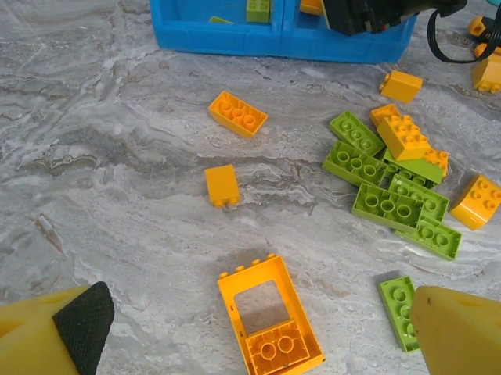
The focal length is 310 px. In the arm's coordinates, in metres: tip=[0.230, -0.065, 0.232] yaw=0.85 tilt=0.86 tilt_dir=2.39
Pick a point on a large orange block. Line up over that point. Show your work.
Large orange block: at (270, 344)
Going straight down, the gripper lands at: (252, 316)
Gap right in the picture ~ 0.016 m
Gap up in the picture ~ -0.022 m
Picture right, in the arm's axes = (cos(yaw), sin(yaw)) = (cos(0.85), sin(0.85)) = (0.660, 0.751)
Picture up, in the arm's axes = (-sin(yaw), cos(yaw)) = (-0.751, 0.660)
Move = gap right * picture right + gap up * picture up = 0.016 * (0.660, 0.751) + (-0.022) * (-0.751, 0.660) = (0.027, -0.003) m
Goal = tip + move = (0.230, -0.065) + (0.027, -0.003) = (0.257, -0.068) m
Distance to move = sqrt(0.027**2 + (-0.003)**2) = 0.027 m
Lined up before moving (within 0.02 m)? 0.027 >= 0.02, so no
